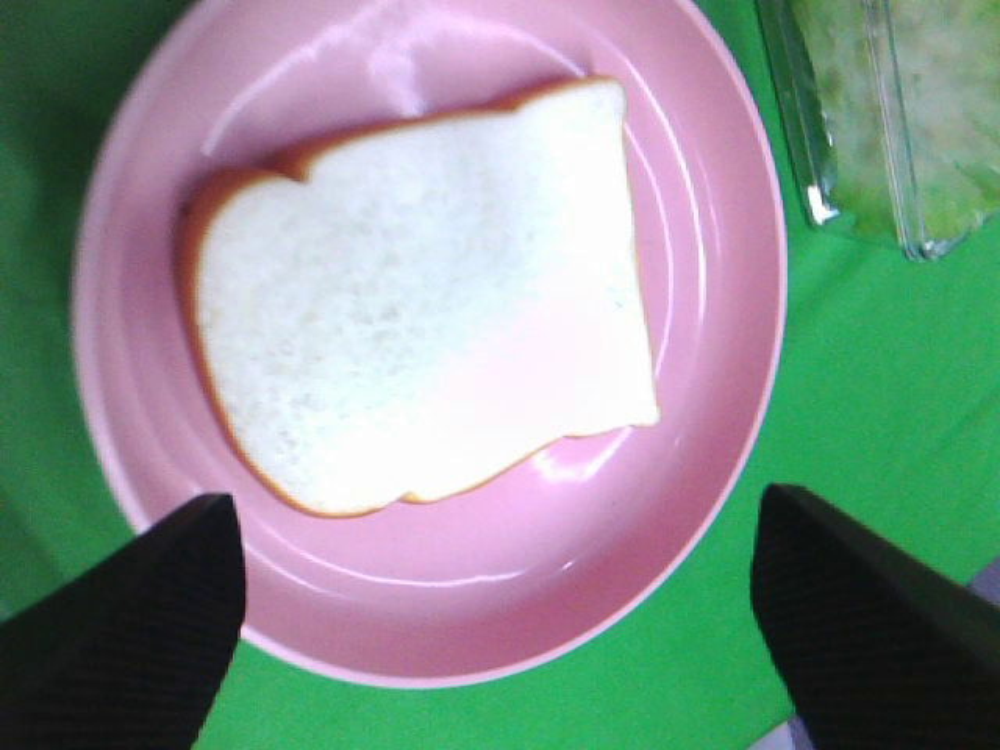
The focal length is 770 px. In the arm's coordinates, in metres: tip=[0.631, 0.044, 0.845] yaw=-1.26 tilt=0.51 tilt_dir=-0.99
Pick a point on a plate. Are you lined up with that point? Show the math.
Plate: pixel (474, 586)
Where the gripper would land: (327, 394)
Gap right in the picture: about 0.050 m
Gap up in the picture: about -0.075 m
Picture right, in the arm's axes = (cos(yaw), sin(yaw)) = (cos(-1.26), sin(-1.26)) = (0.306, -0.952)
Picture up, in the arm's axes = (-sin(yaw), cos(yaw)) = (0.952, 0.306)
Move = gap right * picture right + gap up * picture up = 0.050 * (0.306, -0.952) + (-0.075) * (0.952, 0.306) = (-0.056, -0.071) m
Goal = tip + move = (0.631, 0.044) + (-0.056, -0.071) = (0.575, -0.027) m
Distance to move = sqrt((-0.056)^2 + (-0.071)^2) = 0.090 m
Lined up (within 0.02 m)? 0.090 >= 0.02, so no
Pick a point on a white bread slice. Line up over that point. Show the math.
White bread slice: pixel (411, 296)
Where the gripper would land: (327, 394)
Gap right in the picture: about 0.022 m
Gap up in the picture: about 0.025 m
Picture right, in the arm's axes = (cos(yaw), sin(yaw)) = (cos(-1.26), sin(-1.26)) = (0.306, -0.952)
Picture up, in the arm's axes = (-sin(yaw), cos(yaw)) = (0.952, 0.306)
Move = gap right * picture right + gap up * picture up = 0.022 * (0.306, -0.952) + 0.025 * (0.952, 0.306) = (0.031, -0.013) m
Goal = tip + move = (0.631, 0.044) + (0.031, -0.013) = (0.662, 0.031) m
Distance to move = sqrt(0.031^2 + (-0.013)^2) = 0.034 m
Lined up to begin with (within 0.02 m)? 0.034 >= 0.02, so no
